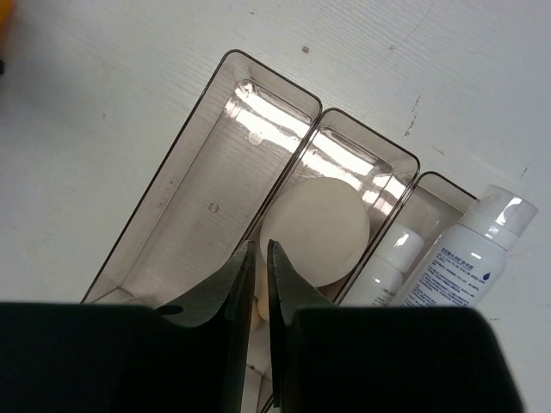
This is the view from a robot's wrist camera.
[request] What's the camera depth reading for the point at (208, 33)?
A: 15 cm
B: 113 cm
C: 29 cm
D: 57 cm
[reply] C: 29 cm
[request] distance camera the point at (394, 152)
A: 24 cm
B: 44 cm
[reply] A: 24 cm
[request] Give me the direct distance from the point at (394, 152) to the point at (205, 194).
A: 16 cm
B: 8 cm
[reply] A: 16 cm
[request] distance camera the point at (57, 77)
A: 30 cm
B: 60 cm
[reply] A: 30 cm
